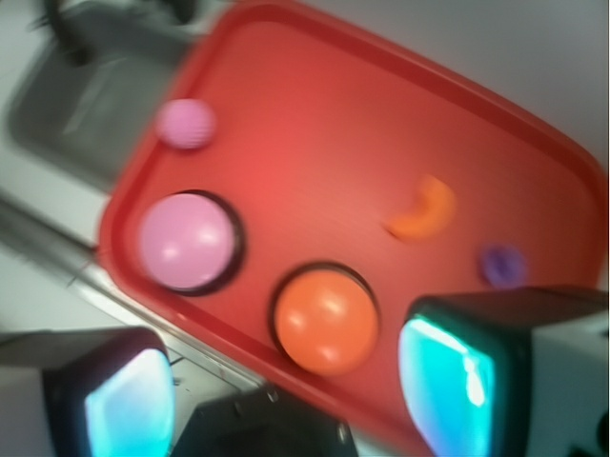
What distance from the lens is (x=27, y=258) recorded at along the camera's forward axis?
27.7cm

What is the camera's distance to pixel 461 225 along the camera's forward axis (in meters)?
0.270

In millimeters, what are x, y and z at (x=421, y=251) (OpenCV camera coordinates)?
(113, 16, 267)

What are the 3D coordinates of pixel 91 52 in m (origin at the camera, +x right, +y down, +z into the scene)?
(-0.201, -0.184, 0.299)

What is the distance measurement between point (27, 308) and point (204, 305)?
0.172 meters

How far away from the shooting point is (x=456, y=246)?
0.878 feet

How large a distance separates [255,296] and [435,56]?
0.279 metres

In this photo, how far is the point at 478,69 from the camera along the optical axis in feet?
0.941

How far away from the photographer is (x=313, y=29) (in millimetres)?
287

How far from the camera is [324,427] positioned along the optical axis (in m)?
0.235

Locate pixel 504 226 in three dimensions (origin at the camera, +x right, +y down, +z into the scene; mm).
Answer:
(190, -6, 269)

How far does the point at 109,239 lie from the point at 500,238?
0.338 meters

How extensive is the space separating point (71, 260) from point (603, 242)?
0.487 m

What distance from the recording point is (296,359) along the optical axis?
23.2 centimetres

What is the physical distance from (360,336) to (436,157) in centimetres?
17.1

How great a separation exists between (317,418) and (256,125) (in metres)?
0.251

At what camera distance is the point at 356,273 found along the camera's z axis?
264mm

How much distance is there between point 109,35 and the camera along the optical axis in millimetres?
302
